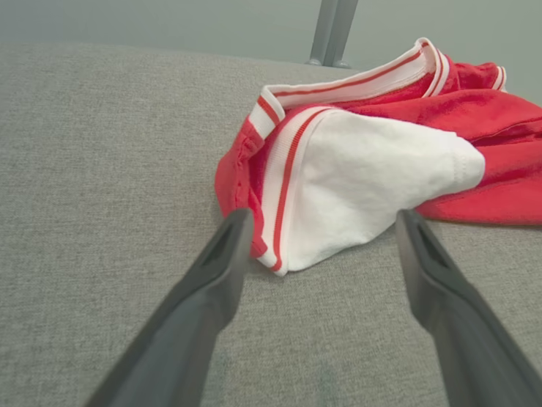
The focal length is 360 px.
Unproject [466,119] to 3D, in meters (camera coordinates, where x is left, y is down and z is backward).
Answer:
(-0.140, -0.061, -0.239)

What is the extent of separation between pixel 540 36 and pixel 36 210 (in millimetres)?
1007

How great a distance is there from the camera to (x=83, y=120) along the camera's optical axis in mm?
249

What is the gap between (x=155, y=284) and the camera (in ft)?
0.565

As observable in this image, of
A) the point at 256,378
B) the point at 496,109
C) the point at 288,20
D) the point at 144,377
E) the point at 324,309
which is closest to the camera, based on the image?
the point at 144,377

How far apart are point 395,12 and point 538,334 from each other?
676mm

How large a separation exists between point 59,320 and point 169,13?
595 mm

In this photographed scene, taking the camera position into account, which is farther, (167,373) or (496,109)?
(496,109)

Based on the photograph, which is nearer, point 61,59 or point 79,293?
point 79,293

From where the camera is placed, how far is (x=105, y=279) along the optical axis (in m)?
0.171

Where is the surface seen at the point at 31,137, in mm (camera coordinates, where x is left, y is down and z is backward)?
(144, -40, -231)

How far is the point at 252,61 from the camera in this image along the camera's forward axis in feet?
1.239

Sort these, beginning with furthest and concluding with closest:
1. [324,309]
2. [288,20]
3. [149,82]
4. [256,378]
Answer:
[288,20], [149,82], [324,309], [256,378]

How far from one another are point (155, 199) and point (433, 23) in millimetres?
732

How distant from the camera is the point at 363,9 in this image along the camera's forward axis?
66.2 centimetres

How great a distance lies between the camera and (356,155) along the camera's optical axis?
0.582ft

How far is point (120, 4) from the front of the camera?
1.960ft

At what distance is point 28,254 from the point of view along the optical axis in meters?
0.176

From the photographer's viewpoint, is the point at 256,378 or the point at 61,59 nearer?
the point at 256,378

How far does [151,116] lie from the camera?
10.31 inches

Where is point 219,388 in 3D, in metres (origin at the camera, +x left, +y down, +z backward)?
(0.020, 0.075, -0.147)

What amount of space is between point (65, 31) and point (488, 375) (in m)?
0.740

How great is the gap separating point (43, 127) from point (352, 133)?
0.636ft
